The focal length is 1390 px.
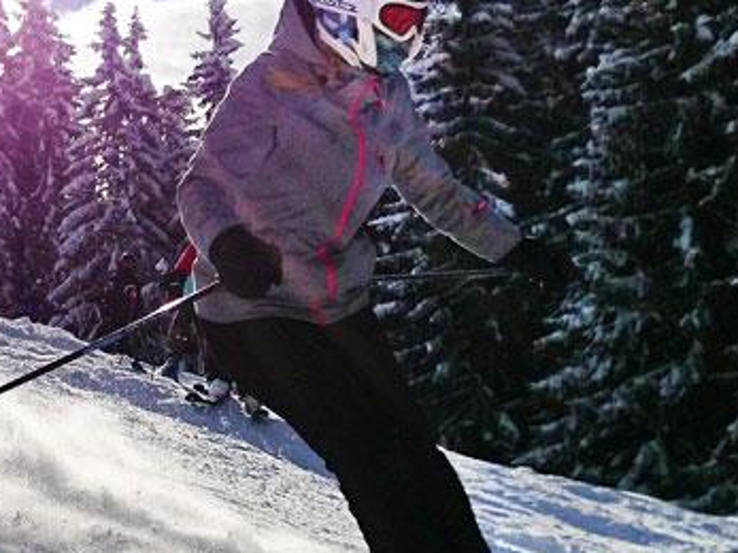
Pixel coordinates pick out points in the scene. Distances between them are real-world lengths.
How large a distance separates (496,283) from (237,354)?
65.3 ft

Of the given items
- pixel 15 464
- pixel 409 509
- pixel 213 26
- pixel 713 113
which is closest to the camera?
pixel 409 509

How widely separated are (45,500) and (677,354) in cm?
1657

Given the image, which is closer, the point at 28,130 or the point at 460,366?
the point at 460,366

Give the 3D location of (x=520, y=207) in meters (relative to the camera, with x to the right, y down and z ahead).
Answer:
(2.50, -1.20, 25.58)

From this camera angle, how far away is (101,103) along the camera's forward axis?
111 feet

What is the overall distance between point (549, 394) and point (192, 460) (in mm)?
13916

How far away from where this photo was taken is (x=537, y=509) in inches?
375

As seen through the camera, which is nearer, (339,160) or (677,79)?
(339,160)

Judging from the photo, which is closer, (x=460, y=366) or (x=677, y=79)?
(x=677, y=79)

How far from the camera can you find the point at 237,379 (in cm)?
405

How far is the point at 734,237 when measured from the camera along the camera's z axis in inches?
737

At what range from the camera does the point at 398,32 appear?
4123 millimetres

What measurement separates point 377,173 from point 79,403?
4762mm

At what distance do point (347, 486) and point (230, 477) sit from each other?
12.4 ft

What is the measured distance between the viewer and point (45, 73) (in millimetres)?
37244

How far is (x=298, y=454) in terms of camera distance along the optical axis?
9265mm

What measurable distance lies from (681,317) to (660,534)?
427 inches

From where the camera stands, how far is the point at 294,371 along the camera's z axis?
385 centimetres

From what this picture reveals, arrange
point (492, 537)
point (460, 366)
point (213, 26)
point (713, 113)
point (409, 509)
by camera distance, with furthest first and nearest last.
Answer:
1. point (213, 26)
2. point (460, 366)
3. point (713, 113)
4. point (492, 537)
5. point (409, 509)

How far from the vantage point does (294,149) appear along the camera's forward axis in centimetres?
391

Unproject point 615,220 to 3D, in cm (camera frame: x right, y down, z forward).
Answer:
(325, -78, 2055)

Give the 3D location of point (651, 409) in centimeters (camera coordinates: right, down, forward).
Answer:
(371, 182, 2051)
